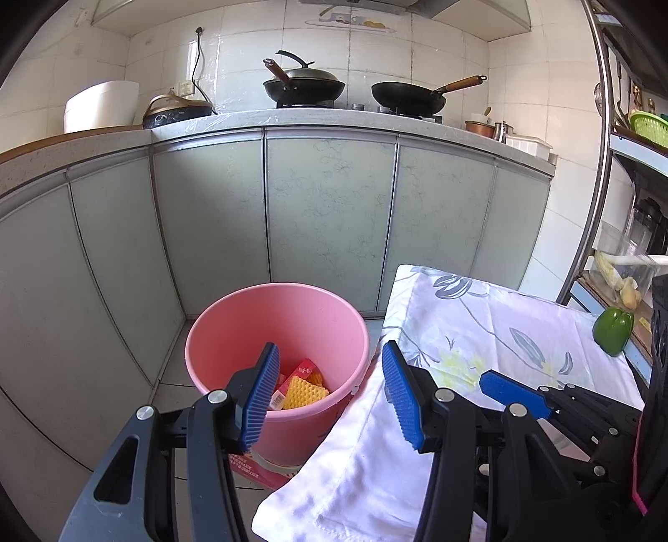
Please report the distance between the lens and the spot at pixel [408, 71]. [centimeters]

95.2 cm.

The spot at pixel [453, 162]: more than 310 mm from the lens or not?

Yes.

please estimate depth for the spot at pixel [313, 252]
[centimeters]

84.7 cm.

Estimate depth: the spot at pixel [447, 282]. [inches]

16.3 in.

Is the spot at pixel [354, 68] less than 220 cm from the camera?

Yes.

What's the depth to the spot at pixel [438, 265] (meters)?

0.929 m.

